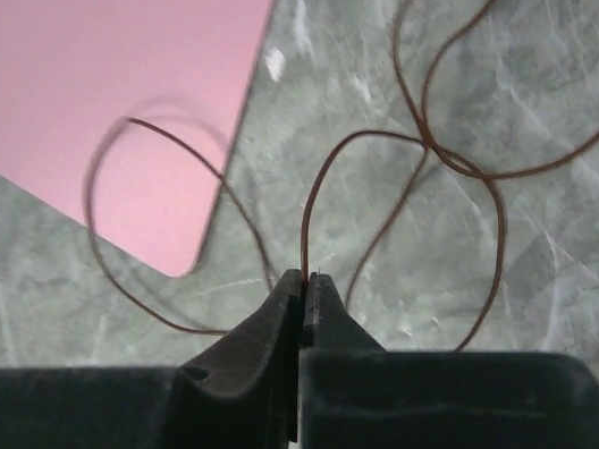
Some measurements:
Query: Please estimate how far the point at x=145, y=414 lies from the point at x=360, y=40. (Unit: cm) Roughly is fine. Say it as you would aloud.
Result: Sixteen centimetres.
Query: How far is the point at x=202, y=19 from where the picture was taken in cm? Roughly is fine. Say it as you would aloud.
Result: Twenty centimetres.
Query: At what distance from the camera does the point at x=360, y=40 appear in cm? Roughly is fine. Say it as you would aloud.
Result: Seventeen centimetres.
Query: What's the additional depth of the point at x=349, y=195 compared with the point at x=145, y=414 in cm? Roughly is fine. Say it as you would aloud.
Result: Fifteen centimetres.
Query: What is the distance between the point at x=541, y=440 and the point at x=439, y=141, measured point to point in cm? Roughly is fine. Say it as you would aloud.
Result: Fourteen centimetres.
Query: Along the viewing direction, how far away is the point at x=439, y=141 in cm? Roughly is fine. Say it as you would aloud.
Result: Sixteen centimetres.
Query: How far is the point at x=541, y=440 from me, looking through this camera in cm? Roughly is fine. Say it as you would aloud.
Result: Three centimetres.
